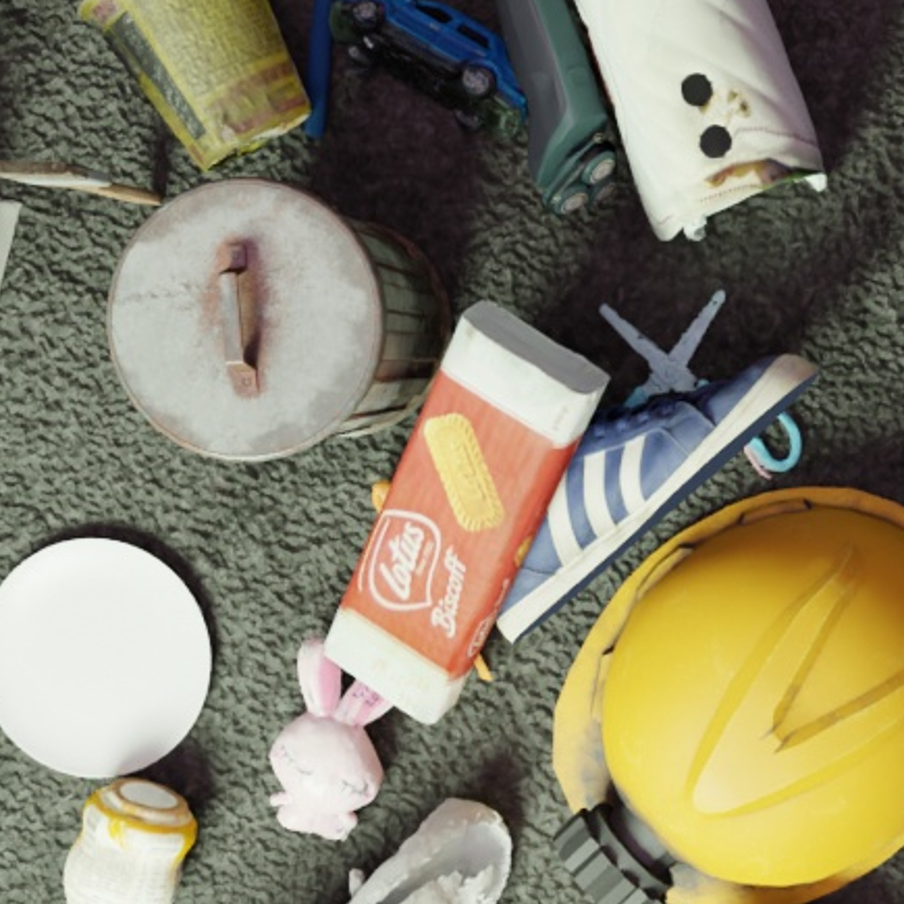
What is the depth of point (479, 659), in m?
1.026
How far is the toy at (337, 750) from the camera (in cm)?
104.5
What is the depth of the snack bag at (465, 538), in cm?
96.2
